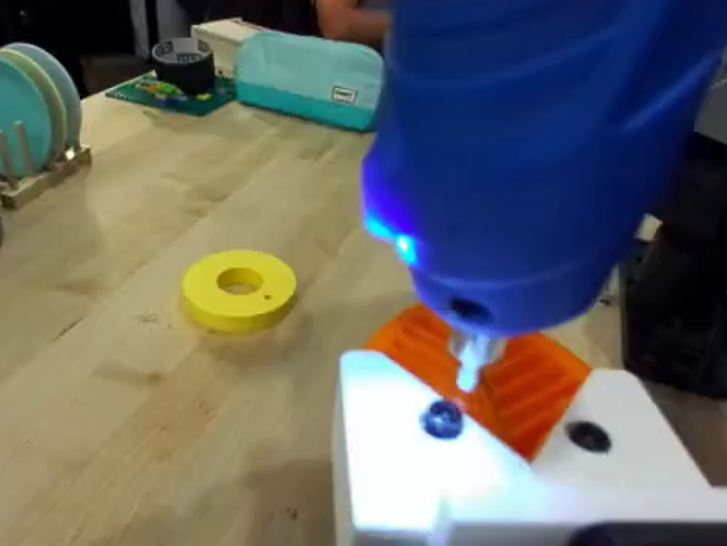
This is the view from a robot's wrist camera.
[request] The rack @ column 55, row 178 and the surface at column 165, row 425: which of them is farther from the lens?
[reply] Between the rack @ column 55, row 178 and the surface at column 165, row 425, the more distant from the lens is the rack @ column 55, row 178.
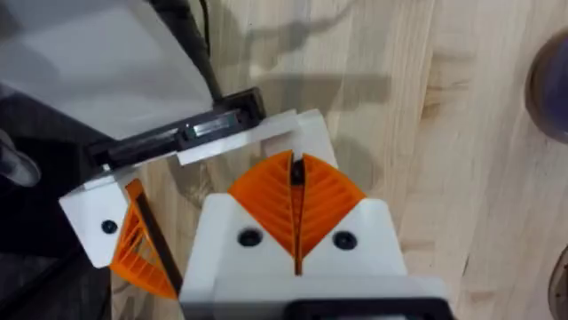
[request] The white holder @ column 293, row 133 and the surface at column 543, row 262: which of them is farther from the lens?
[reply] Between the white holder @ column 293, row 133 and the surface at column 543, row 262, the more distant from the lens is the surface at column 543, row 262.
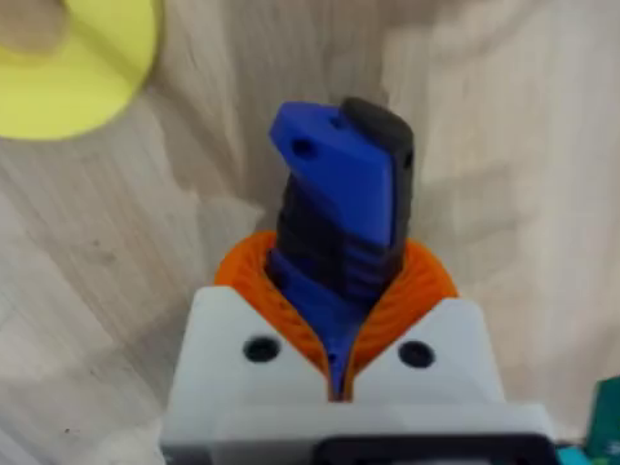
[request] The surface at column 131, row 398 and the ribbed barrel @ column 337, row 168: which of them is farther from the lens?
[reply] Between the surface at column 131, row 398 and the ribbed barrel @ column 337, row 168, the more distant from the lens is the surface at column 131, row 398.
